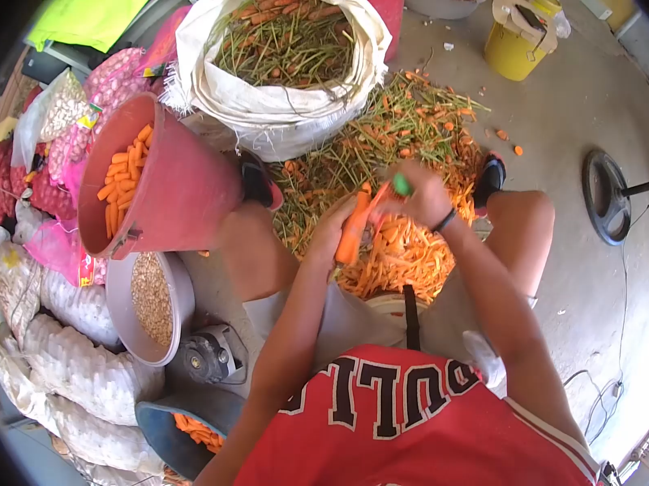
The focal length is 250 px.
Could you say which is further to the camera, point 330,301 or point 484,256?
point 330,301

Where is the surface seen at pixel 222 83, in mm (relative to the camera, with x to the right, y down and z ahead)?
(-214, -325, 403)

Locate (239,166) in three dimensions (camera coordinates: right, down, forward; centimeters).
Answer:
(-34.4, -31.1, 94.0)

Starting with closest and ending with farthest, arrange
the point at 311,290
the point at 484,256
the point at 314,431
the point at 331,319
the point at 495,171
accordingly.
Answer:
the point at 314,431, the point at 484,256, the point at 311,290, the point at 331,319, the point at 495,171

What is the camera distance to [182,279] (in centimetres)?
87.9

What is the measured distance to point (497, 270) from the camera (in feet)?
0.963

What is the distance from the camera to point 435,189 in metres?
0.335

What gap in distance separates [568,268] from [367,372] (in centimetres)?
104.9

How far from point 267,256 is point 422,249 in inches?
17.99

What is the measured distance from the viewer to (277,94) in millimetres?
399

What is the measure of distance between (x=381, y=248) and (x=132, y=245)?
63.2 centimetres

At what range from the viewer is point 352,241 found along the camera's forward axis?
0.385 meters

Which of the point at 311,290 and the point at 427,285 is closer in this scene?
the point at 311,290

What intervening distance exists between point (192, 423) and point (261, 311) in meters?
0.986

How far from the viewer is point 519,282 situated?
0.312 m

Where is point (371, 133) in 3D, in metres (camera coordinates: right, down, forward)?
(0.130, -0.312, 0.656)

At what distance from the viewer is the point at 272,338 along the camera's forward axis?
0.365 meters

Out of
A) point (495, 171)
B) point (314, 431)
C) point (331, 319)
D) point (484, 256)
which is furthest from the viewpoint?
point (495, 171)

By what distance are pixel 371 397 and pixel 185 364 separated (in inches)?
32.91

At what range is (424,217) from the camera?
348mm

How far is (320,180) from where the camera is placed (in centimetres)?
73.7

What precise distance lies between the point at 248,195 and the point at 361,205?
538 mm
